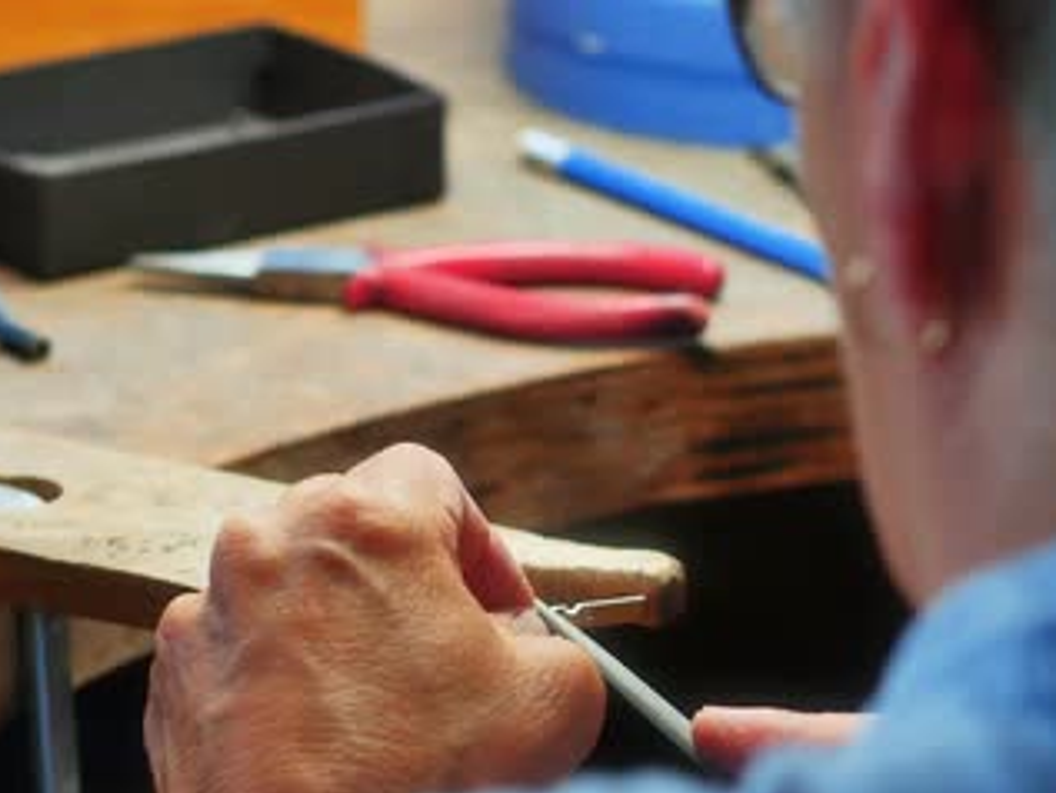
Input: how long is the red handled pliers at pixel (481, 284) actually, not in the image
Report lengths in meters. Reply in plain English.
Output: The physical length of the red handled pliers at pixel (481, 284) comes to roughly 0.139 meters.
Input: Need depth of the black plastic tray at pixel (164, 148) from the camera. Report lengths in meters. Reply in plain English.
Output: The black plastic tray at pixel (164, 148) has a depth from the camera of 0.980 meters.
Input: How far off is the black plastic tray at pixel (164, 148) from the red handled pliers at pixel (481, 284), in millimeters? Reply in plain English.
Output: The vector from the red handled pliers at pixel (481, 284) to the black plastic tray at pixel (164, 148) has a length of 83 millimeters.
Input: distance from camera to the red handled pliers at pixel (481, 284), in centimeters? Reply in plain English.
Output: The distance from the camera to the red handled pliers at pixel (481, 284) is 97.6 centimeters.
